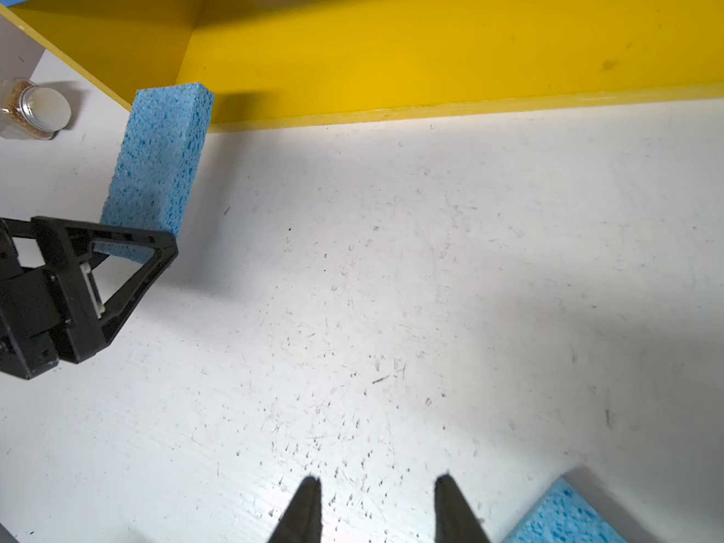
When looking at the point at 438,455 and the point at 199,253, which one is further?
the point at 199,253

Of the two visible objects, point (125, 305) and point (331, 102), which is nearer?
point (125, 305)

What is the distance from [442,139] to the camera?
0.258 meters

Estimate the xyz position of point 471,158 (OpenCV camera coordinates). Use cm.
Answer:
(7.4, -7.0, 24.6)

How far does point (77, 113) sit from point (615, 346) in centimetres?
57.9

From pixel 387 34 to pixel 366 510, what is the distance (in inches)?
12.17

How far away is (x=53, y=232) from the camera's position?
180mm

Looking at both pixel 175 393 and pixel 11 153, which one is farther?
pixel 11 153

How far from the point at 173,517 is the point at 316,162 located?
0.258 m

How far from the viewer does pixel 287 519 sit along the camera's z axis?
7.7cm

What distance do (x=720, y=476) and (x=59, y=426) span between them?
447mm

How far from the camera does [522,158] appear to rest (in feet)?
0.763

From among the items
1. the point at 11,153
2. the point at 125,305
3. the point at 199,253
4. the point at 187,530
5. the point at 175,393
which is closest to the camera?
the point at 125,305

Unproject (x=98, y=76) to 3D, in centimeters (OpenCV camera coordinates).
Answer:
(-21.4, -14.8, 31.6)

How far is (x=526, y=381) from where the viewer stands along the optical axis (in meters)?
0.196

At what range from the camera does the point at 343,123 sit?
0.296 metres

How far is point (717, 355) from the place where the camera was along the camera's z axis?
168mm

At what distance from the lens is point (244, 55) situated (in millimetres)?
346

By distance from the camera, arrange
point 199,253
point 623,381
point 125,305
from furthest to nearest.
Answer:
1. point 199,253
2. point 125,305
3. point 623,381

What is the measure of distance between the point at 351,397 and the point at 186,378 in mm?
136

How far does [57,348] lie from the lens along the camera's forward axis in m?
0.192

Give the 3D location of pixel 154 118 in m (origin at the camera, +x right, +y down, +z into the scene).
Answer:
(-0.146, -0.101, 0.271)

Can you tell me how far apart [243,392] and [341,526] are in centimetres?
10.4
